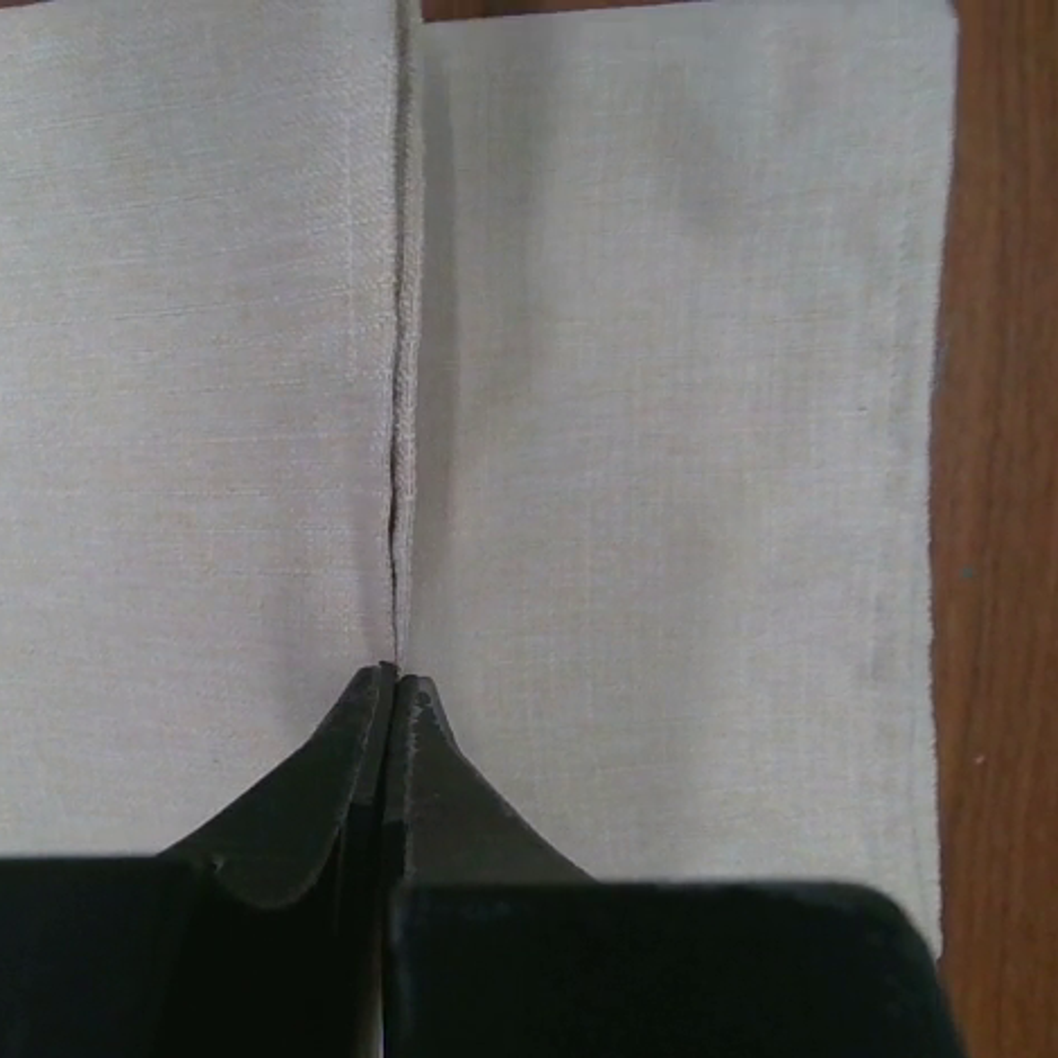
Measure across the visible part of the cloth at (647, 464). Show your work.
Actual span ≈ 11.9 cm
Endpoints: (419, 460), (927, 470)
Span in pixels = sqrt((927 - 419)^2 + (470 - 460)^2) = 508 px
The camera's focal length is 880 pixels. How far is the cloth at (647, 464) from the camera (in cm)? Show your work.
Distance = focal length * actual span / span in pixels = 880 * 11.9 / 508 = 20.6 cm
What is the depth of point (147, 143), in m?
0.193
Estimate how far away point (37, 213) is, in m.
0.195
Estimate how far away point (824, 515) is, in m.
0.207
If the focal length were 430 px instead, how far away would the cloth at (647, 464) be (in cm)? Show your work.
Distance = focal length * actual span / span in pixels = 430 * 11.9 / 508 = 10.1 cm
